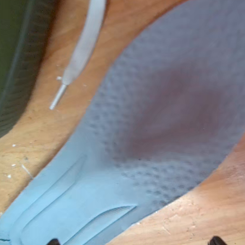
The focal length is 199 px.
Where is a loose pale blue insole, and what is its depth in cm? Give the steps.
Location: (165, 101)
Endpoints: (90, 103), (200, 183)
Size in pixels = sqrt((200 - 90)^2 + (183 - 103)^2) = 136 px
Real size: about 8.2 cm
Depth = focal length * real size / size in pixels = 199 * 8.2 / 136 = 12.0 cm
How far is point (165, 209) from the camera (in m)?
0.14
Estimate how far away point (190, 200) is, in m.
0.14
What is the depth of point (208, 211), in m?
0.13
